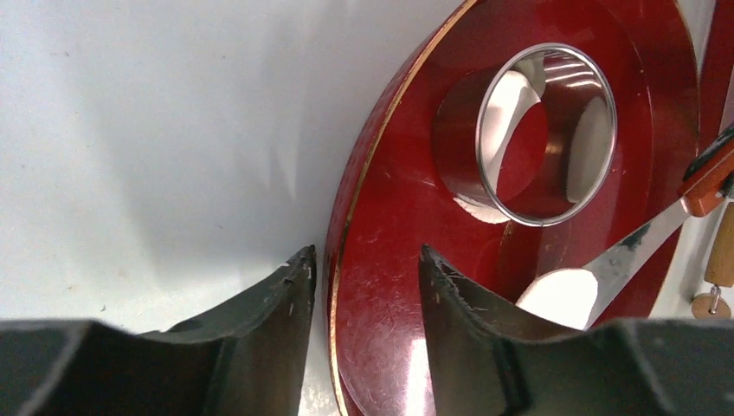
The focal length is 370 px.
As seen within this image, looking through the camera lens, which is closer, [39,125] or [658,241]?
[39,125]

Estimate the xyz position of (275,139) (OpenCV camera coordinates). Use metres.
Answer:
(-0.034, -0.025, 0.134)

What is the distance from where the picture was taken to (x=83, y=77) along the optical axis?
0.334 feet

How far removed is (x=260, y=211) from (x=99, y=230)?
0.161 feet

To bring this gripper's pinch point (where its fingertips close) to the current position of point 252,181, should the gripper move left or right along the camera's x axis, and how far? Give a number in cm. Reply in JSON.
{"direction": "left", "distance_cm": 4.0}

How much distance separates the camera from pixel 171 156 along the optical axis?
0.118 m

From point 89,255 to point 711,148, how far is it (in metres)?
0.311

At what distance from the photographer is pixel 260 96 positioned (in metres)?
0.128

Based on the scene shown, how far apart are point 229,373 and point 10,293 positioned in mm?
88

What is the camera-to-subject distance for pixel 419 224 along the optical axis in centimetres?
17.4

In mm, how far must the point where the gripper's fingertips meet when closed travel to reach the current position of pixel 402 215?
29

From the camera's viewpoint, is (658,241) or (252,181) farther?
(658,241)

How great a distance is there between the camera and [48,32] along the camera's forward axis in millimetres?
96

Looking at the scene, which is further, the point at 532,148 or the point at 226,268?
the point at 532,148

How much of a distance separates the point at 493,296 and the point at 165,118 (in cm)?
10.9

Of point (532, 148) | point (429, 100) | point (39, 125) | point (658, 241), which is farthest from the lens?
point (658, 241)

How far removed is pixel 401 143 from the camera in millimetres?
156

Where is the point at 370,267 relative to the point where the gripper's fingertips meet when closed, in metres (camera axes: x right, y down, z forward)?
(0.002, 0.007, 0.016)

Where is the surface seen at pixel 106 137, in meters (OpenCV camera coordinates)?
(-0.077, -0.021, 0.108)

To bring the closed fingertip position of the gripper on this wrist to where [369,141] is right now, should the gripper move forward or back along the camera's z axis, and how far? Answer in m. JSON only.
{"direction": "back", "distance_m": 0.019}

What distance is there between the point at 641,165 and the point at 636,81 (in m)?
0.066

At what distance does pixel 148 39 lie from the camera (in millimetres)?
107

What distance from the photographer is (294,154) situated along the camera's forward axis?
0.139m

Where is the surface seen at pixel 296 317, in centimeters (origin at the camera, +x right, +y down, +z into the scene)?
(-2.3, 3.5, 11.8)

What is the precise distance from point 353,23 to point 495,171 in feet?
0.286

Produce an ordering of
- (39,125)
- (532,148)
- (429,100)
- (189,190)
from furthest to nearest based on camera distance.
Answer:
(532,148), (429,100), (189,190), (39,125)

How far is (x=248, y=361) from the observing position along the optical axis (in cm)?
7.4
